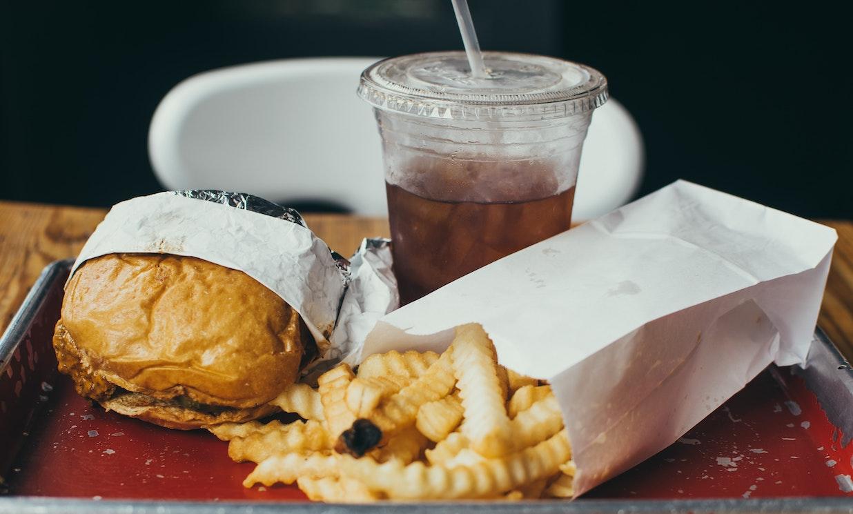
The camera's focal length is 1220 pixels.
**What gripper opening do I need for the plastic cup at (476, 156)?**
107 millimetres

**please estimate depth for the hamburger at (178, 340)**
442 millimetres

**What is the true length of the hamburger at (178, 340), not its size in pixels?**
91 millimetres

